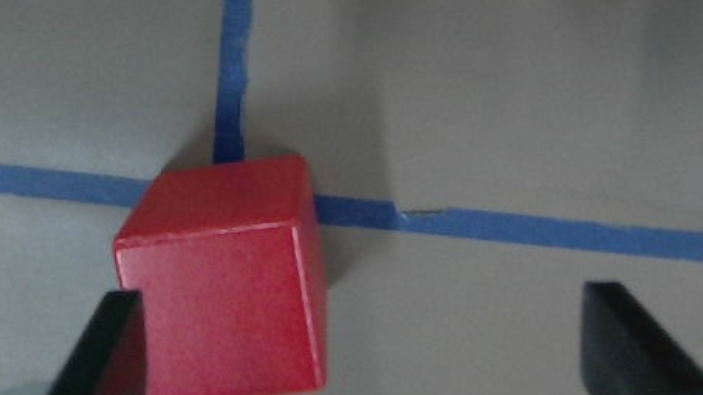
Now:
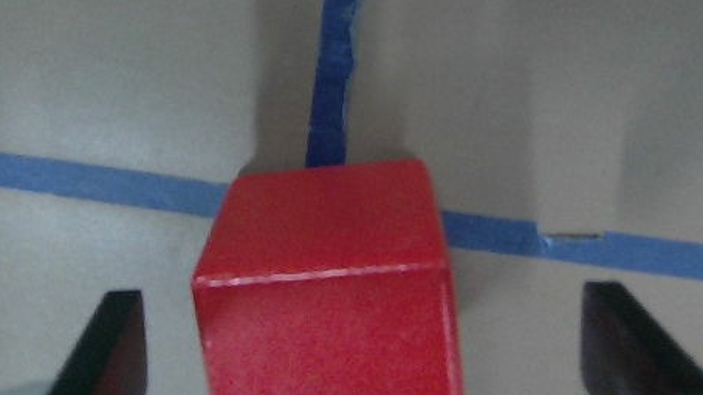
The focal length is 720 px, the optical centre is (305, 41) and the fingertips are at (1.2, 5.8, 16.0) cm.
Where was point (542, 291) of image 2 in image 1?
[402, 258]
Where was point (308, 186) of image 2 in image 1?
[212, 176]
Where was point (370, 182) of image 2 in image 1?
[259, 171]
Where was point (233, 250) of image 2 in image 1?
[144, 220]
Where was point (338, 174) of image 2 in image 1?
[237, 167]
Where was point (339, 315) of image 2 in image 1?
[220, 265]
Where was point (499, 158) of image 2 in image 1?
[362, 152]
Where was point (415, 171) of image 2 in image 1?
[296, 163]
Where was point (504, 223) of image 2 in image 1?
[369, 204]
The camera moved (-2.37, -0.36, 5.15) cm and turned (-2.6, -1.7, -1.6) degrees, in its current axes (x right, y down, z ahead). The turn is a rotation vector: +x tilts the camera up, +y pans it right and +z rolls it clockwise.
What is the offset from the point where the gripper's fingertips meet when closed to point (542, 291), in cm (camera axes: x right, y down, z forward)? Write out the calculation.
In image 1: (402, 258)
Lens distortion: small
With the camera's turn undone = (402, 258) rotated by (2.6, 1.7, 1.6) degrees = (417, 227)
Shift in x = 417 - 542 = -125 px
Pixels from centre = 417 - 305 = 112 px
Depth = (focal length * move right - pixels from centre * move ahead) / shift = (720 * (-2.37) - 112 * 5.15) / (-125) = (-1706.4 - 576.8) / (-125) = -2283.2 / (-125) = 18.3 cm
Right of the camera = (x - centre x) * depth / focal length = (542 - 305) * 18.3 / 720 = 6.0 cm
Down from the camera = (y - centre y) * depth / focal length = (291 - 41) * 18.3 / 720 = 6.4 cm
From the fingertips = (right, down, depth) - fingertips = (6.0, 6.4, 18.3) - (1.2, 5.8, 16.0) = (4.8, 0.6, 2.3) cm
Would the fingertips close on that exact spot? no
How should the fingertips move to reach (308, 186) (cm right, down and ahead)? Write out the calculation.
In image 1: (212, 176)
Lens distortion: small
With the camera's turn undone = (212, 176) rotated by (2.6, 1.7, 1.6) degrees = (231, 140)
Shift in x = 231 - 308 = -77 px
Pixels from centre = 231 - 305 = -74 px
Depth = (focal length * move right - pixels from centre * move ahead) / shift = (720 * (-2.37) - (-74) * 5.15) / (-77) = (-1706.4 - (-381.1)) / (-77) = -1325.3 / (-77) = 17.2 cm
Right of the camera = (x - centre x) * depth / focal length = (308 - 305) * 17.2 / 720 = 0.1 cm
Down from the camera = (y - centre y) * depth / focal length = (186 - 41) * 17.2 / 720 = 3.5 cm
From the fingertips = (right, down, depth) - fingertips = (0.1, 3.5, 17.2) - (1.2, 5.8, 16.0) = (-1.1, -2.3, 1.2) cm
Would the fingertips close on that exact spot? no
